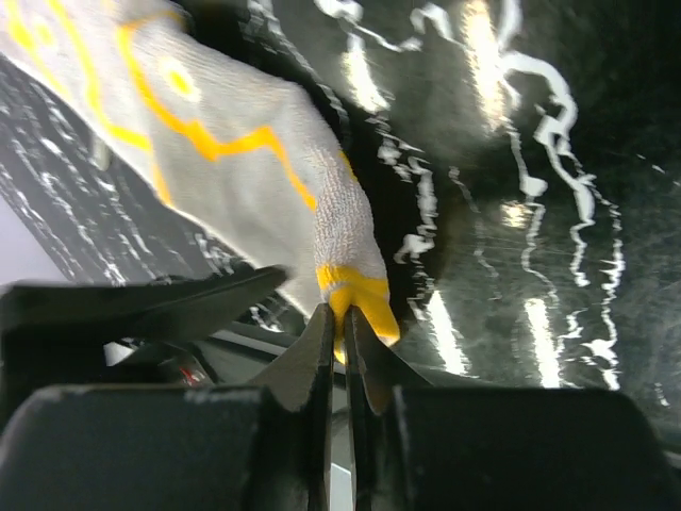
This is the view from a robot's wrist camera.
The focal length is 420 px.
What's the range from the camera to the point at (x=79, y=294) in inches? -> About 7.3 inches.
Camera-to-point at (x=591, y=272) range in inches? -> About 5.5 inches.
What's the distance from my viewpoint to the point at (x=3, y=375) in inches? -> About 6.4 inches.
Now find how far the point at (x=430, y=279) is from the point at (x=519, y=326). Report lengths in inches. -> About 1.6 inches.
What's the distance between the point at (x=231, y=286) and the point at (x=79, y=294) in inches? -> About 2.6 inches.
